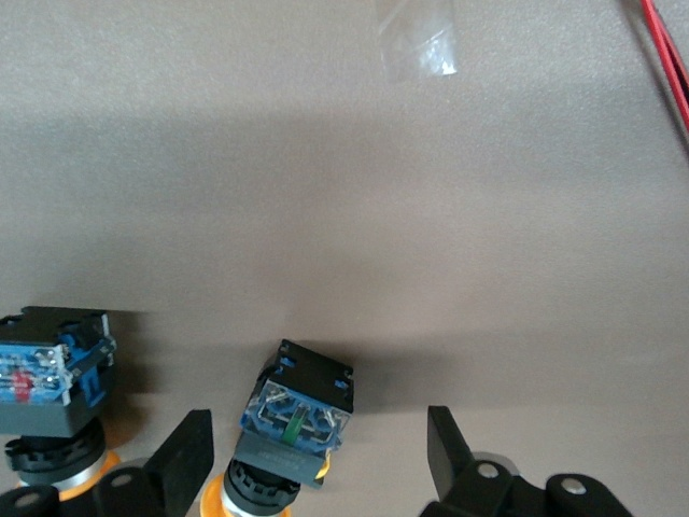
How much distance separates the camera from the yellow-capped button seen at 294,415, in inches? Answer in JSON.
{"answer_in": 6}
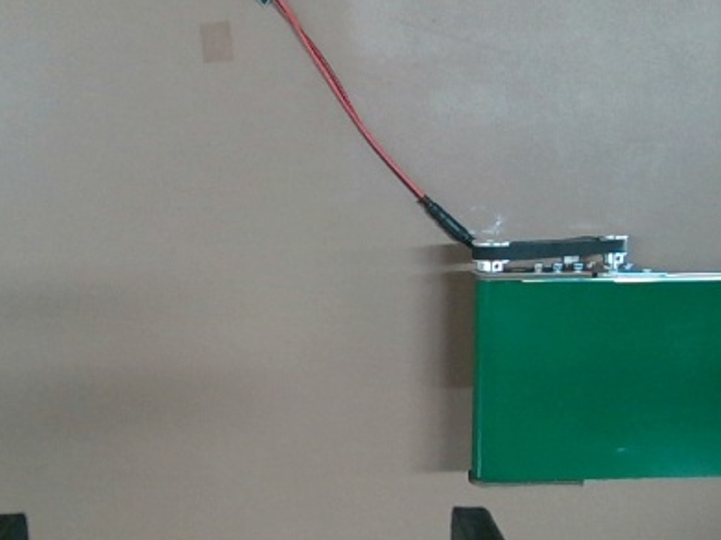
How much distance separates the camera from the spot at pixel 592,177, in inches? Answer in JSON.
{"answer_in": 23}
